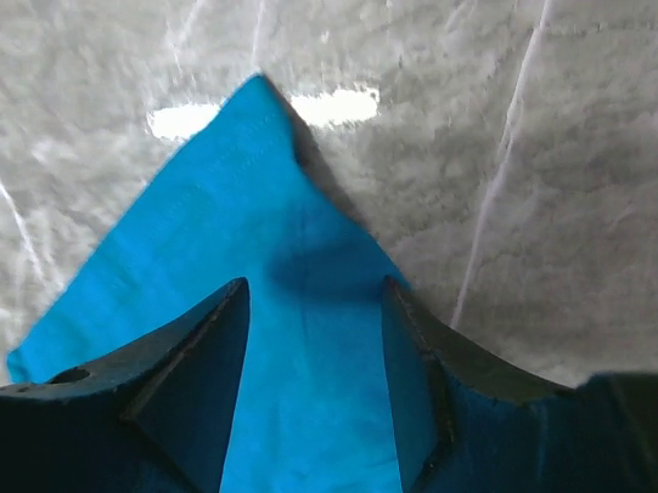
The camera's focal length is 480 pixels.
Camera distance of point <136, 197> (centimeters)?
16.8 centimeters

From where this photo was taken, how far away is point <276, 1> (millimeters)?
133 millimeters

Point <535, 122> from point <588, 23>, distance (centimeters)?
2.6 centimeters

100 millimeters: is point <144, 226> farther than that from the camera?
yes

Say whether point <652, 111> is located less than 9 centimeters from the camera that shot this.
no

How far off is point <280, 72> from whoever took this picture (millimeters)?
139 millimeters

